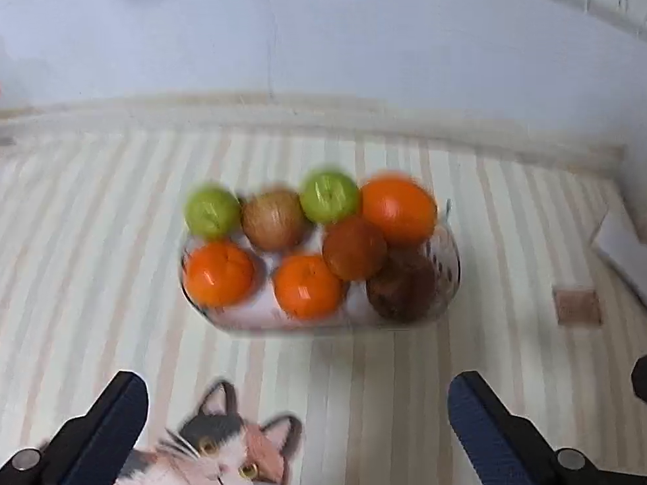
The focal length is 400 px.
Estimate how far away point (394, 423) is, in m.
0.336
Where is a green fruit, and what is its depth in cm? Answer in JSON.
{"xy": [327, 195], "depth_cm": 34.4}
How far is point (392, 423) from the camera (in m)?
0.336
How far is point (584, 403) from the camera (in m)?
0.336
